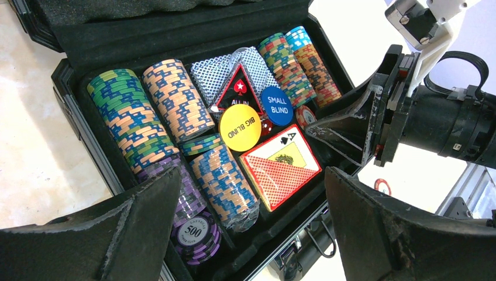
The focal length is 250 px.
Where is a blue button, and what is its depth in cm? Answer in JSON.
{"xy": [276, 102], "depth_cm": 29.4}
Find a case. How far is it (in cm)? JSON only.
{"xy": [128, 33], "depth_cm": 19.5}
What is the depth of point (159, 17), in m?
0.22
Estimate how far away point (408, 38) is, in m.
0.18
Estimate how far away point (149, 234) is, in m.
0.10
